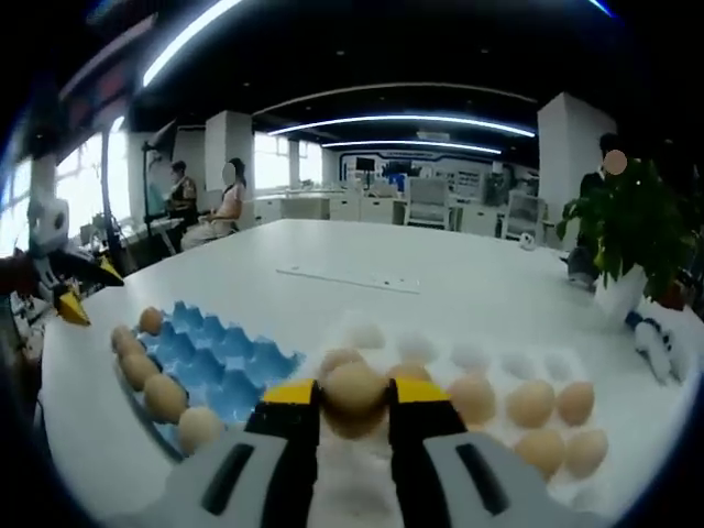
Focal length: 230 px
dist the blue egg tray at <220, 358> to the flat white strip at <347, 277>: 29 centimeters
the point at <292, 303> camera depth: 35 centimeters
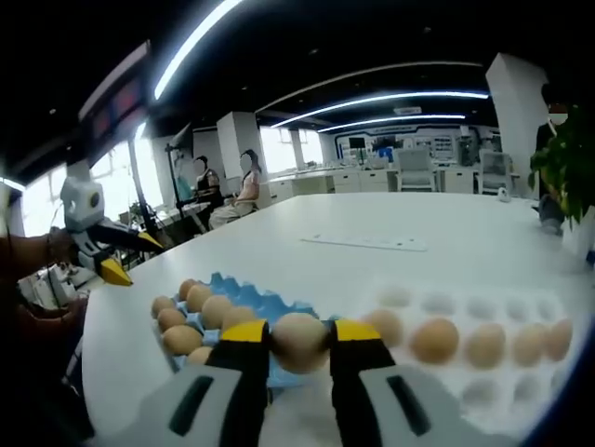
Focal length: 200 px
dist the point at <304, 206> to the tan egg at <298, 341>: 78 centimeters
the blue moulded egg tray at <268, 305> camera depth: 22 centimeters
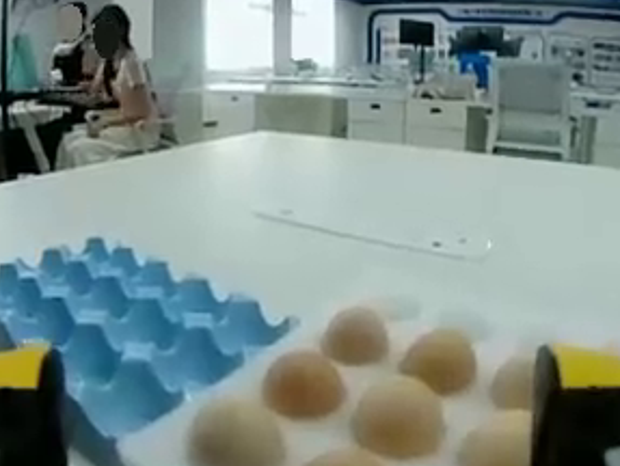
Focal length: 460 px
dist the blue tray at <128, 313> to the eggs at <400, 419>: 19 centimeters
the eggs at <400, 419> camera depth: 19 centimeters
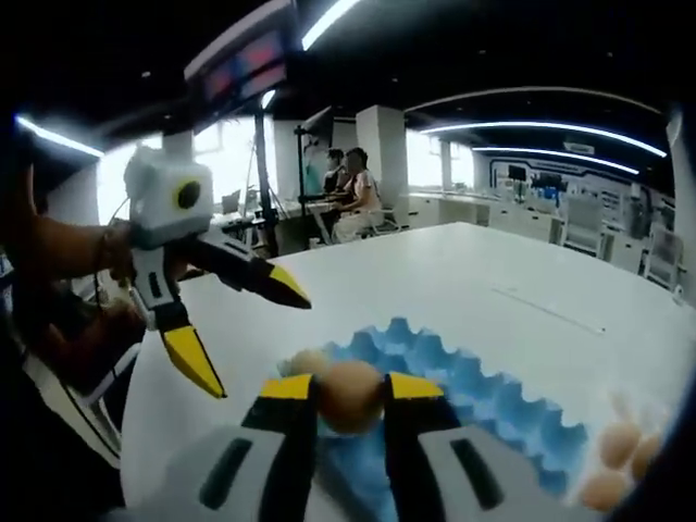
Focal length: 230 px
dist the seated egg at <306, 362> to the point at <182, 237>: 14 centimeters
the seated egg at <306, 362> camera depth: 16 centimeters
